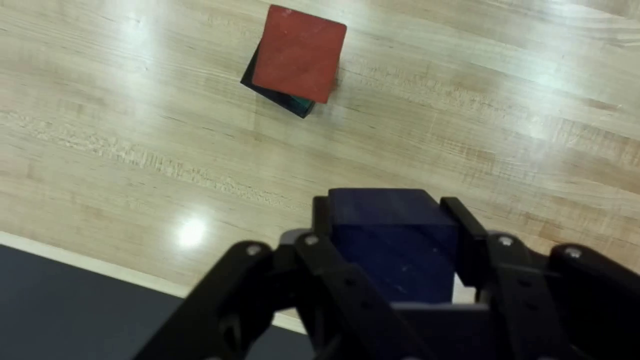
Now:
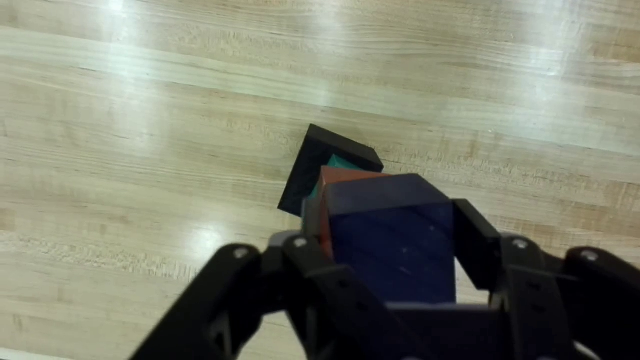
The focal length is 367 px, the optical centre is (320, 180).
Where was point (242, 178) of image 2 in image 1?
[215, 73]
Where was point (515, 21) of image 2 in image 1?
out of view
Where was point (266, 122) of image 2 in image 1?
[243, 20]
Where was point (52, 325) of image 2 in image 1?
[18, 201]
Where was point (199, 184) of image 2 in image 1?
[175, 74]
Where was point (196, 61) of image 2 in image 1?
out of view
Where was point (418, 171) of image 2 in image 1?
[377, 85]
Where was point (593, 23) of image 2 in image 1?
out of view
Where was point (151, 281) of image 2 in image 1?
[118, 167]
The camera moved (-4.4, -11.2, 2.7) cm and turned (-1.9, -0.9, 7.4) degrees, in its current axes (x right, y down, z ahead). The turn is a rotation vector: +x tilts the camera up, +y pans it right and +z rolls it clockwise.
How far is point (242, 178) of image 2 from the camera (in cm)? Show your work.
Same point in image 1: (215, 73)
Lens distortion: small
Corrected for the turn = (215, 73) rotated by (1.9, 0.9, -7.4) degrees = (206, 74)
Disparity in y = 74 - 178 = -104 px
Pixels from centre = 74 - 180 = -106 px
Depth = (focal length * move down - pixels from centre * move ahead) / disparity = (367 * (-11.2) - (-106) * 2.7) / (-104) = (-4110.4 - (-286.2)) / (-104) = -3824.2 / (-104) = 36.8 cm
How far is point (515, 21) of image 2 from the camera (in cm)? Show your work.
Same point in image 1: out of view, so can't triangulate
Depth by eye ≈ 31.4 cm
